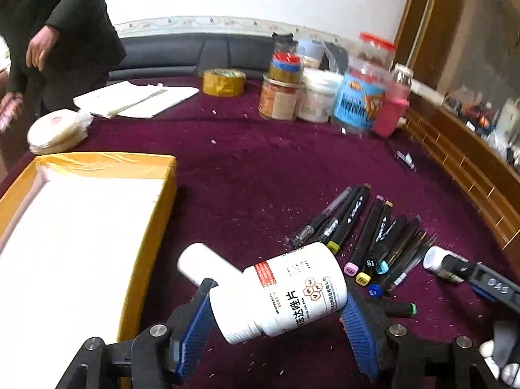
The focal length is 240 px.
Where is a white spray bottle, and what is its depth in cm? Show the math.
Location: (202, 263)
Endpoints: (195, 285), (218, 254)
Size in the image = sqrt((218 - 195)^2 + (285 - 254)^2) = 39 px
True size ≈ 3.1 cm
Depth = focal length * true size / size in the image = 240 * 3.1 / 39 = 19.1 cm
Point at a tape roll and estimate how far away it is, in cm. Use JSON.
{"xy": [223, 81], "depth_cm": 49.0}
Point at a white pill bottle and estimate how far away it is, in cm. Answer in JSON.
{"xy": [280, 293], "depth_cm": 9.4}
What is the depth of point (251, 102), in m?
0.507
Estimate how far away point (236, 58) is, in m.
1.193
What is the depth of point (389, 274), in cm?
22.6
